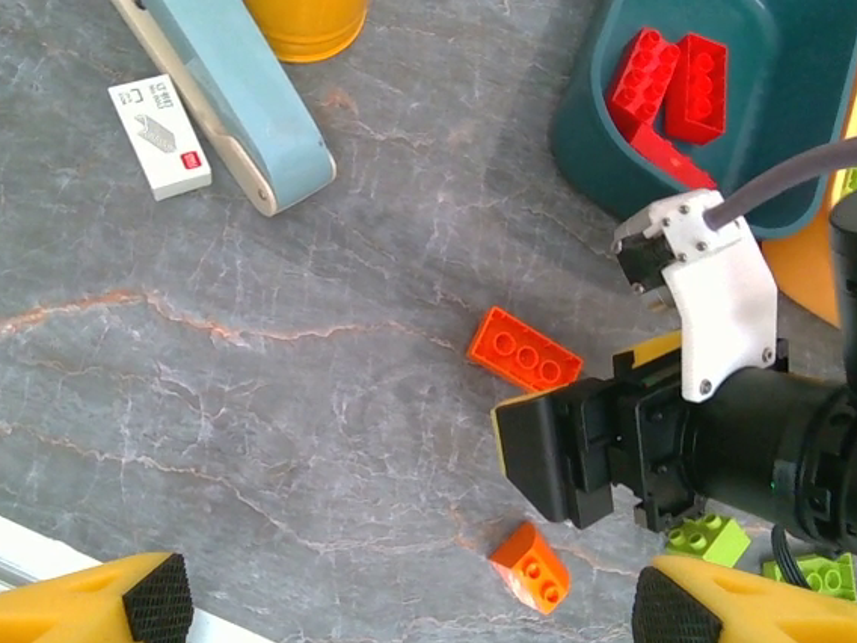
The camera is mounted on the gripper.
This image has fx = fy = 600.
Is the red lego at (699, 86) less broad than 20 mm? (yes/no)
No
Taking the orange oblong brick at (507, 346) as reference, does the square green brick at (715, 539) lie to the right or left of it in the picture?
Right
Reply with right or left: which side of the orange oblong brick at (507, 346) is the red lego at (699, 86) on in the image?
Right
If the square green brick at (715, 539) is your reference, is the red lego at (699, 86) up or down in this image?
Up
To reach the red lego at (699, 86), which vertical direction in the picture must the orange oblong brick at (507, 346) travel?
Up
